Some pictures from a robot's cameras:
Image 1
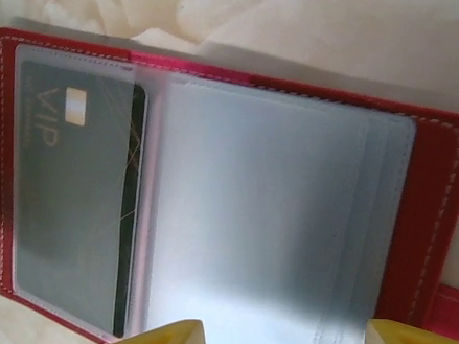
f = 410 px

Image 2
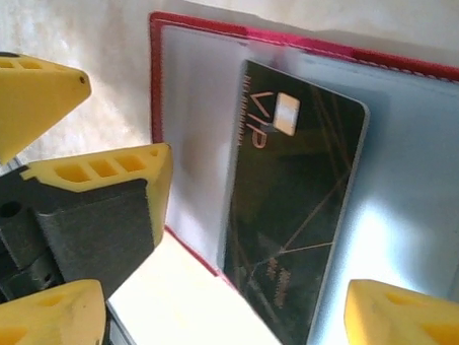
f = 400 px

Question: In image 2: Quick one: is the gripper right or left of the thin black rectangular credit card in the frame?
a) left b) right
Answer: a)

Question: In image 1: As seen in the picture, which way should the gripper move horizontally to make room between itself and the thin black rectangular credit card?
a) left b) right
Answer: b)

